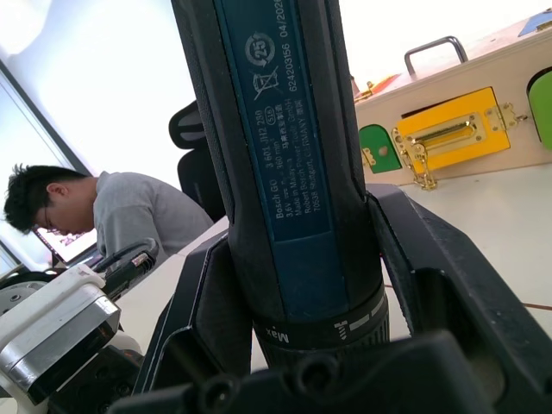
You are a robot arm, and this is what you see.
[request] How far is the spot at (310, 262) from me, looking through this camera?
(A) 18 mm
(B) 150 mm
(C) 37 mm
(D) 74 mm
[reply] D
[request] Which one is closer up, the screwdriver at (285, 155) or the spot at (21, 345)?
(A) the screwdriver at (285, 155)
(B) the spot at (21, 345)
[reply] A
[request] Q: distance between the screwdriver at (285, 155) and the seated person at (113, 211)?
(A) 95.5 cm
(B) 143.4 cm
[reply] A
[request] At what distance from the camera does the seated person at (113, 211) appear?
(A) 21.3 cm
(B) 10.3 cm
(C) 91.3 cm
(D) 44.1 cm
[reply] C
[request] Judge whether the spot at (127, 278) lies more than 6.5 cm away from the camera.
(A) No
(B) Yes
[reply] B
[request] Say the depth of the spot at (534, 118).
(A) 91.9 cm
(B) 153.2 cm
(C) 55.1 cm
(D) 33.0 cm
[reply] D
